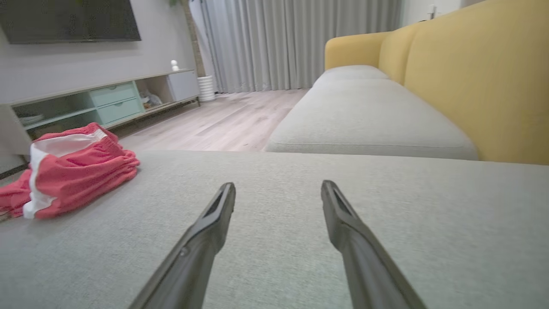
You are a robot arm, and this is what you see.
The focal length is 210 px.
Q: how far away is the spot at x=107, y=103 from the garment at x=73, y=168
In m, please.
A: 2.05 metres
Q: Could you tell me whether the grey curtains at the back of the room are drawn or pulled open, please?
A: Drawn closed.
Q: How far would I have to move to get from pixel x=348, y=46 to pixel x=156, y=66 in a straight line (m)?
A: 2.38 metres
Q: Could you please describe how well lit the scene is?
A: The room is brightly and fairly evenly lit.
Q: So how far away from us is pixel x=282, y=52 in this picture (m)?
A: 3.43 metres
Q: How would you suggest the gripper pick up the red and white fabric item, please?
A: Pinch a raised fold and lift gently.
